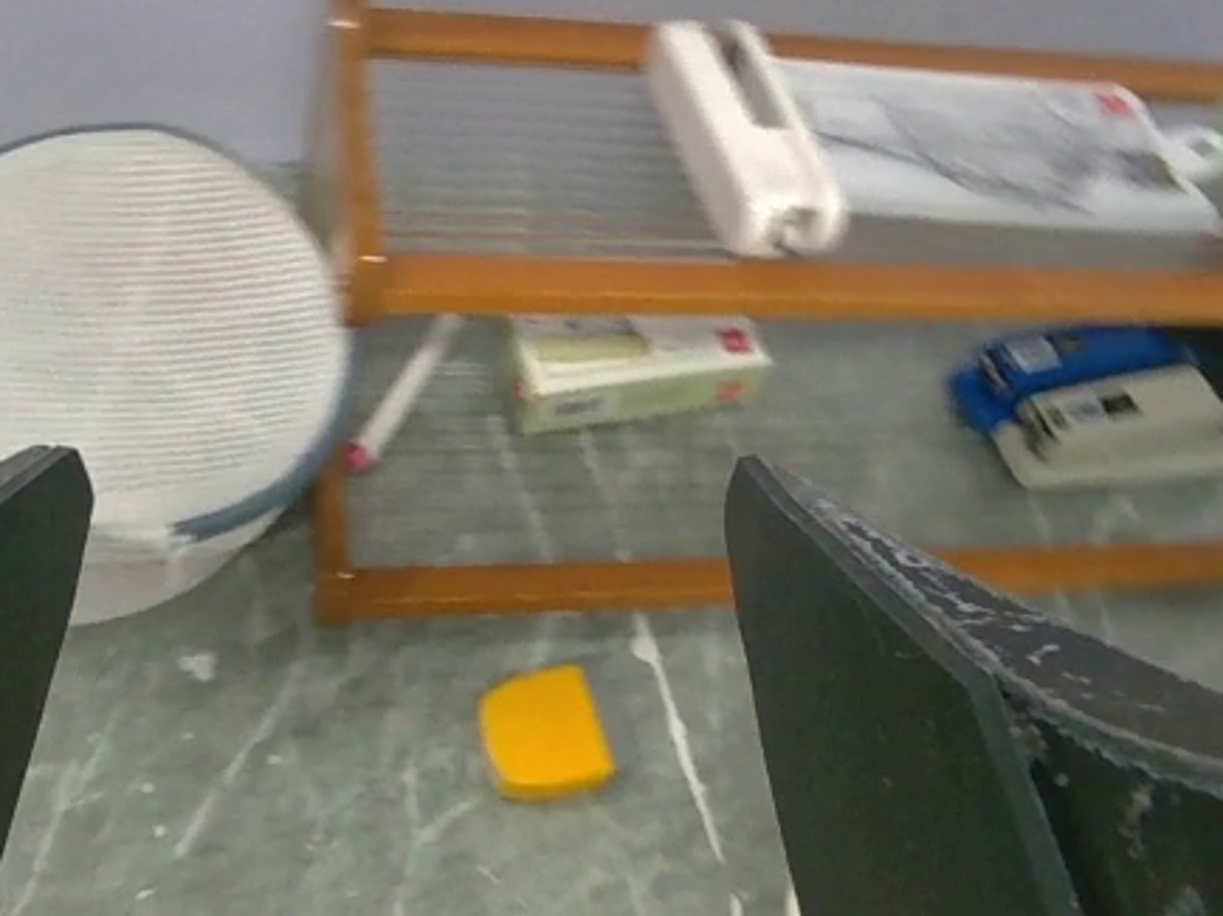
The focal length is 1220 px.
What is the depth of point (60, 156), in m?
0.440
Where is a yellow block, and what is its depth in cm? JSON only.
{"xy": [542, 739], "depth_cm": 44.3}
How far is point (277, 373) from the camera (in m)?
0.423
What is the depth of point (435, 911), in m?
0.420
